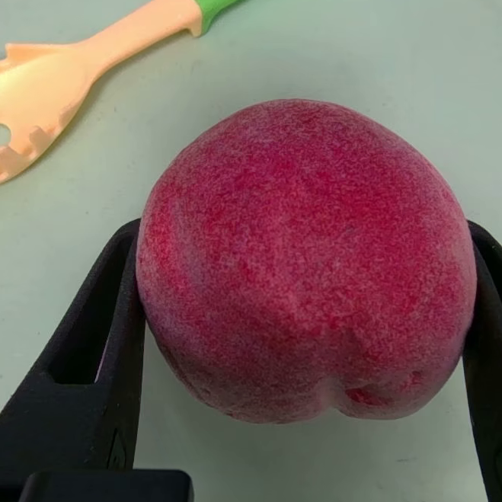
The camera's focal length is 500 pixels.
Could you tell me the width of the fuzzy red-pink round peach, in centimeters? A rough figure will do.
6 cm.
